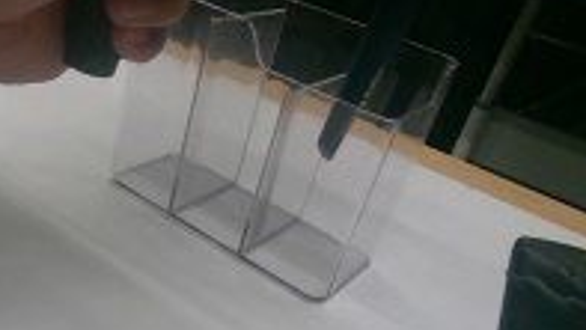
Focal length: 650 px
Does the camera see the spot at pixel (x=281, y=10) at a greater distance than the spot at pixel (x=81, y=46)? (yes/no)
yes
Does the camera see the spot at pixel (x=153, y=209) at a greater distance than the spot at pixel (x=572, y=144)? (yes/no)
no
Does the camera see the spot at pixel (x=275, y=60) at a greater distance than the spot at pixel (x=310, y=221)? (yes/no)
yes
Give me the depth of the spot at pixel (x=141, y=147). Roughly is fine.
about 30 cm
